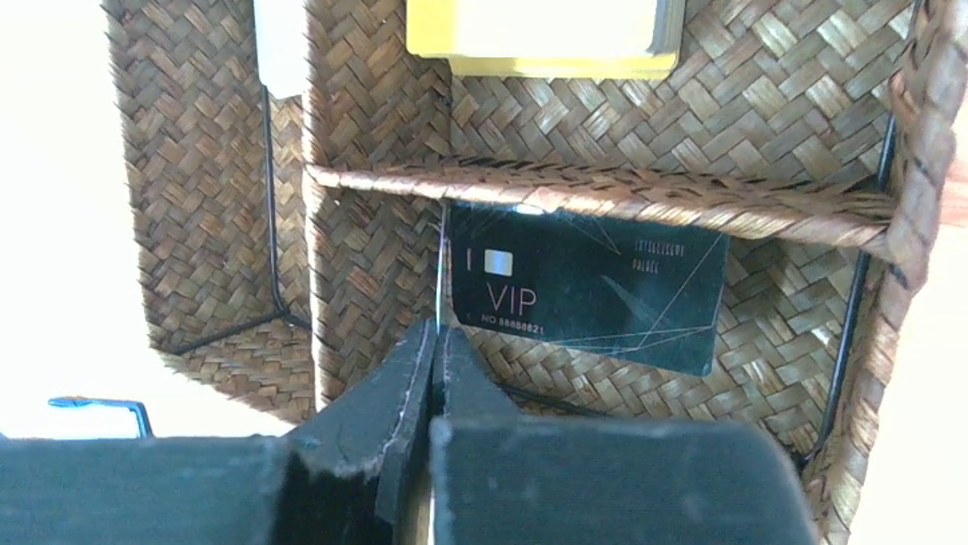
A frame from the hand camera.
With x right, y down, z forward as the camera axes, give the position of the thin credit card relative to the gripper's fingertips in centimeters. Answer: (5.1, -1.2, 3.5)
